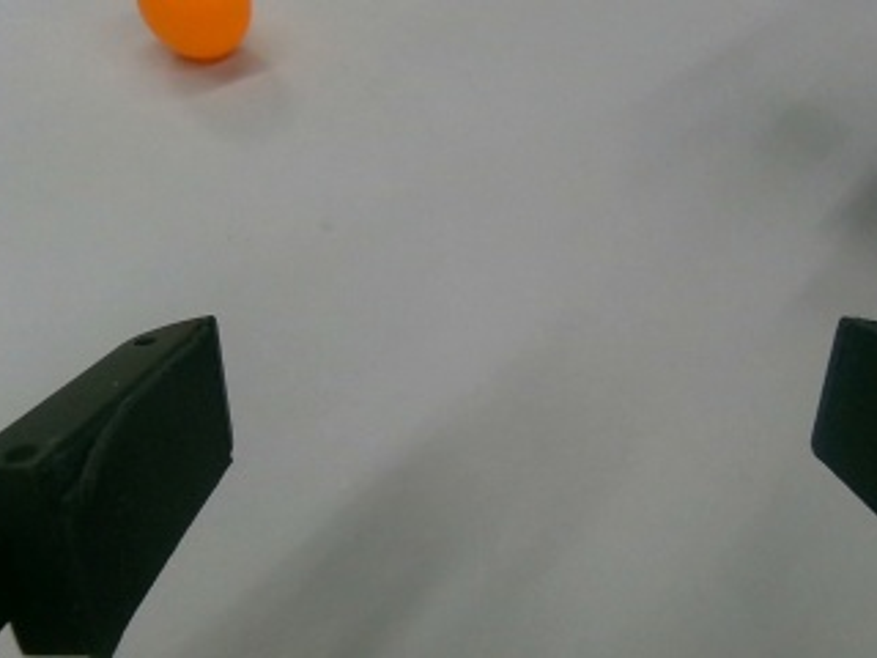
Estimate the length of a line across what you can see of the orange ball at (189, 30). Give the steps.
True size: about 3.2 cm
Opposite edges: (152, 30), (245, 30)
Size in pixels = 245 - 152 = 93 px
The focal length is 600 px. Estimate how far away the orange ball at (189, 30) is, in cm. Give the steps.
Depth = focal length * true size / size in pixels = 600 * 3.2 / 93 = 20.6 cm
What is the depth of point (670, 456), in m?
0.166
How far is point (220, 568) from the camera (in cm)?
13.3
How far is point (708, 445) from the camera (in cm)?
16.9
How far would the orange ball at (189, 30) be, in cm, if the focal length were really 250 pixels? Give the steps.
Depth = focal length * true size / size in pixels = 250 * 3.2 / 93 = 8.6 cm
